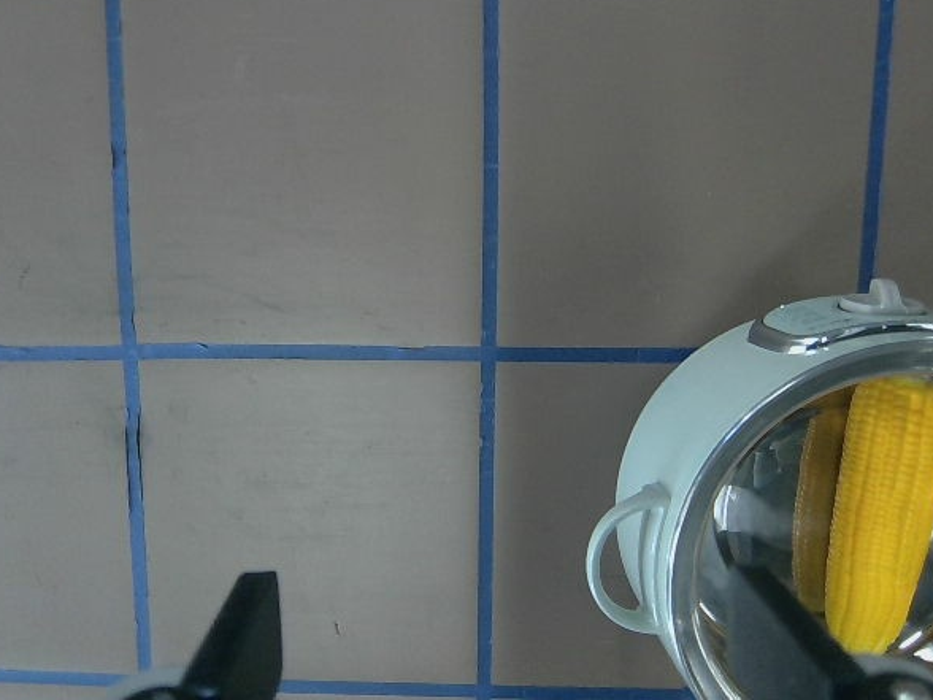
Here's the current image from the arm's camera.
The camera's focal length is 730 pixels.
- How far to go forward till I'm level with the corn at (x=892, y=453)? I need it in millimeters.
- Roughly 224 mm ahead of the tips.
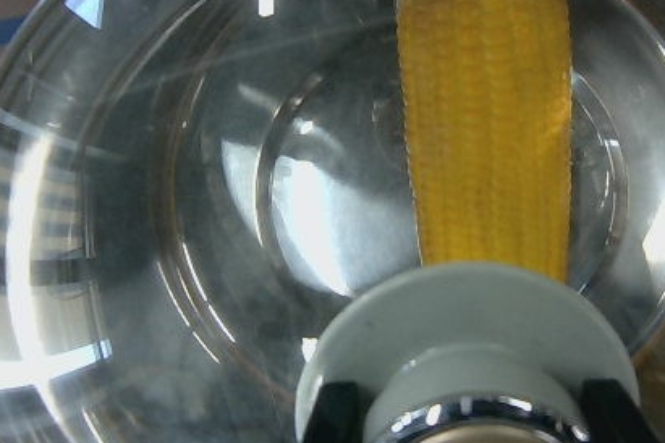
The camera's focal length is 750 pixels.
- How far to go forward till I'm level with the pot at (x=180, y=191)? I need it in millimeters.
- Roughly 78 mm ahead of the tips.
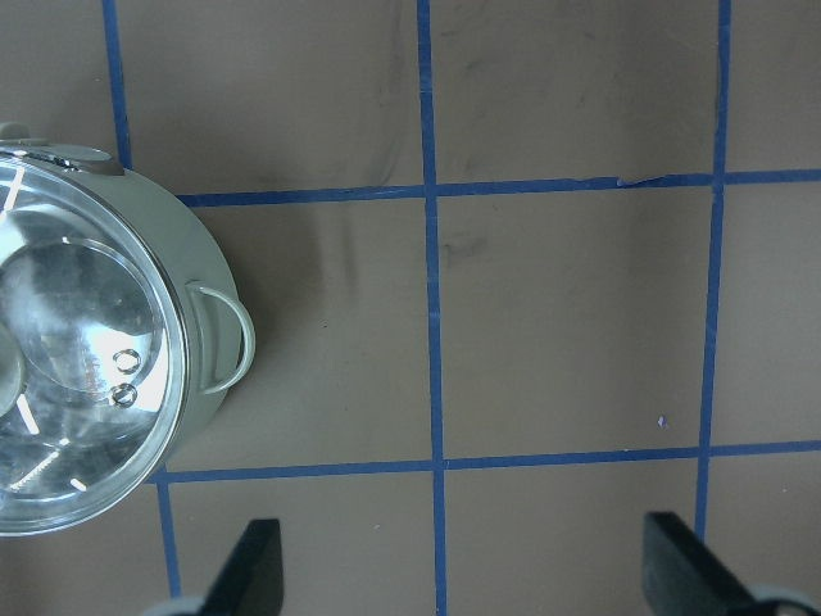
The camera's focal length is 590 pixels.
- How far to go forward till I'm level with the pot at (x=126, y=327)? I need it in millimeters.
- Roughly 282 mm ahead of the tips.
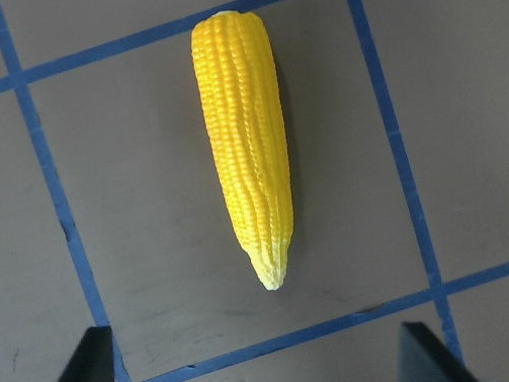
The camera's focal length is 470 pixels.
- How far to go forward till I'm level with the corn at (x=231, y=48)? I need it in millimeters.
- Roughly 134 mm ahead of the tips.
